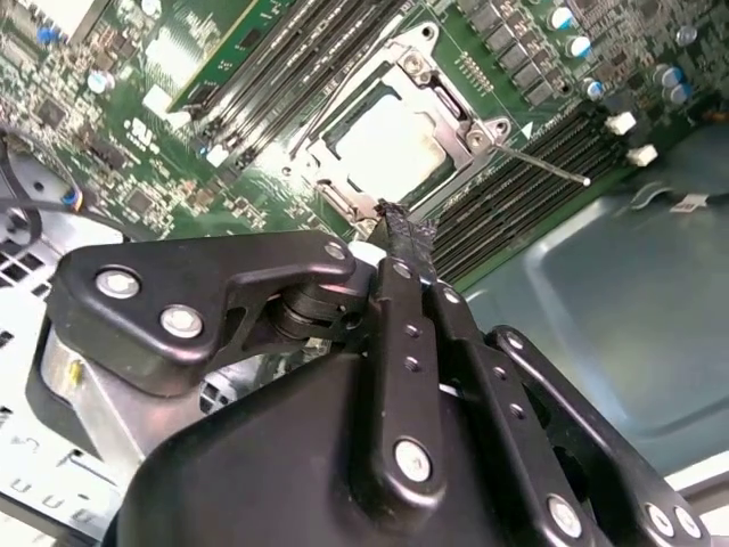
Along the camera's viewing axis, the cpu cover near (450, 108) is two hundred ten millimetres out.
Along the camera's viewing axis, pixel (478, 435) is eighty-one millimetres out.
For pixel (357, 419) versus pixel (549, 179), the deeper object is pixel (549, 179).
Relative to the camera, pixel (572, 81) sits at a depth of two hundred six millimetres.
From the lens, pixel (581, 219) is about two hundred thirty-six millimetres away.
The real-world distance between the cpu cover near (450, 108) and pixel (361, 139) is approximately forty-four millimetres.
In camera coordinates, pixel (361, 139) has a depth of two hundred seventeen millimetres.
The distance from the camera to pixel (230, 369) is three hundred twenty-nine millimetres.
